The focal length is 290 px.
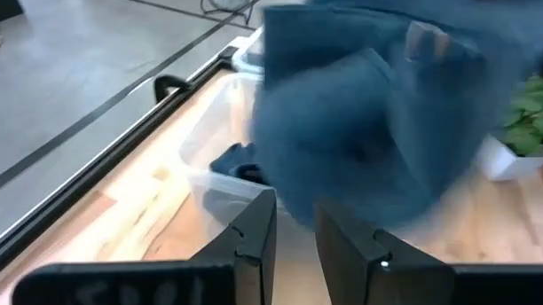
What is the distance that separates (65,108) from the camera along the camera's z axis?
1.893 metres

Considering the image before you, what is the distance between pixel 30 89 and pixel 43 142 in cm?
59.4

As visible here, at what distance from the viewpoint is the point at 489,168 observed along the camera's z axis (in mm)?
493

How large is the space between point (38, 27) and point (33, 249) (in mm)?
3166

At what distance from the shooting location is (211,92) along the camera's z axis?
1.998 feet

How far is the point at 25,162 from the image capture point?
155.1cm

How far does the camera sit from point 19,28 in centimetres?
254.9

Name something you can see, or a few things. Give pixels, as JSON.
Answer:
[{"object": "hat", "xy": [375, 106]}]

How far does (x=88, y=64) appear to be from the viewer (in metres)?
2.278

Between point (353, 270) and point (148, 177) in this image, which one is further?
point (148, 177)

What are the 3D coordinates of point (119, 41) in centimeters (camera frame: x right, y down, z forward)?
(-138.2, -101.1, 259.5)

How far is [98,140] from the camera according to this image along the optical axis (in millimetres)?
1730

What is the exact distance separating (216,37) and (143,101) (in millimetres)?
1167

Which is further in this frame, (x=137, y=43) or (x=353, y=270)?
(x=137, y=43)

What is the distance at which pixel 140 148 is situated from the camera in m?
0.476

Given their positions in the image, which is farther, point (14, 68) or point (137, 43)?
point (137, 43)

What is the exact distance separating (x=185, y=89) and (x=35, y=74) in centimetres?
224.9

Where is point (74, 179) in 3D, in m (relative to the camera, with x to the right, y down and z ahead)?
(-0.278, 0.038, 0.403)
